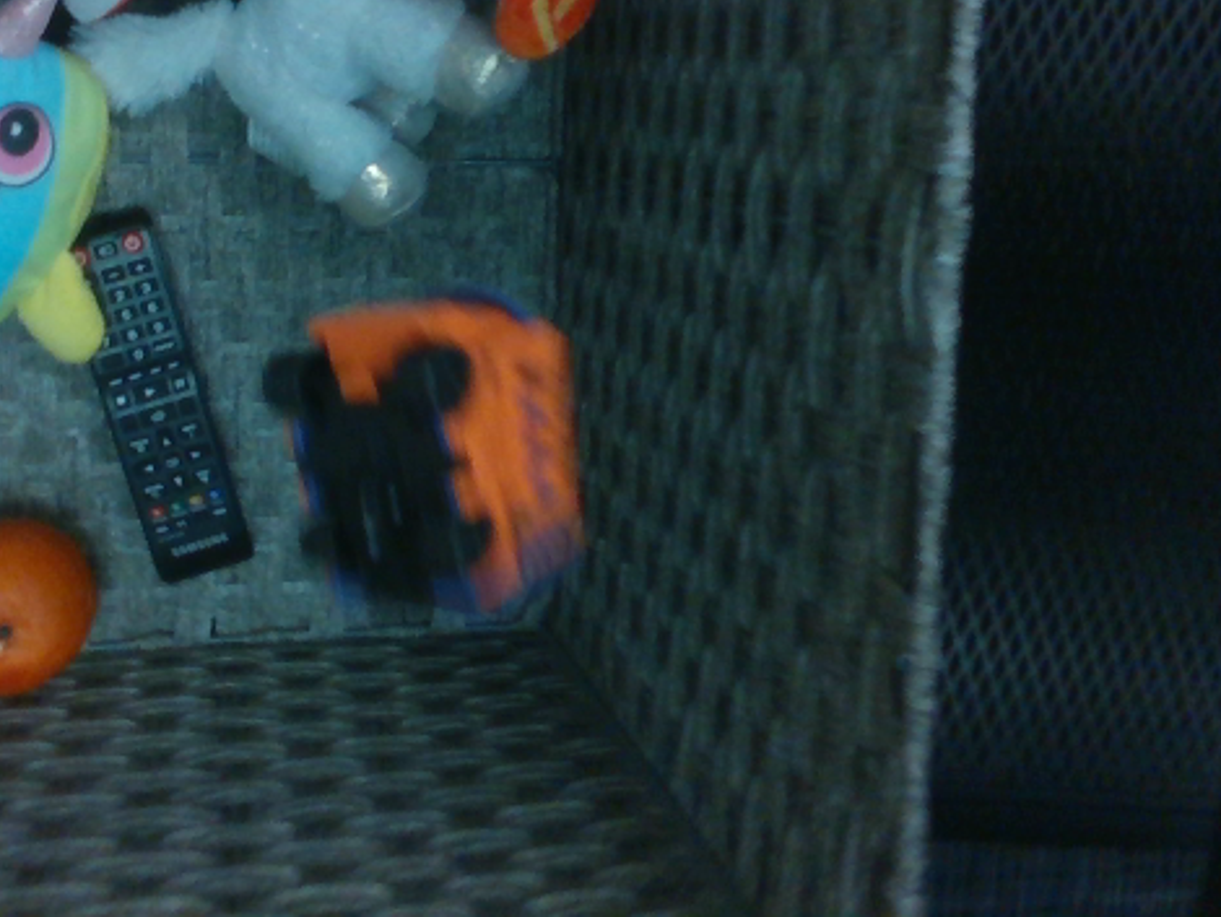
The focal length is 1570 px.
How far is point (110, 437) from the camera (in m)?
0.68
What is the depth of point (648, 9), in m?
0.58
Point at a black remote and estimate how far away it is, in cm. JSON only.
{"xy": [159, 396], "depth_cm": 65.8}
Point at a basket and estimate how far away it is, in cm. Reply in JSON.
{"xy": [754, 190], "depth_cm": 49.6}
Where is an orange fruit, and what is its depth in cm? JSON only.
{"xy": [6, 603], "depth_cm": 62.3}
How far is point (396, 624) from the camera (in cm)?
70.8
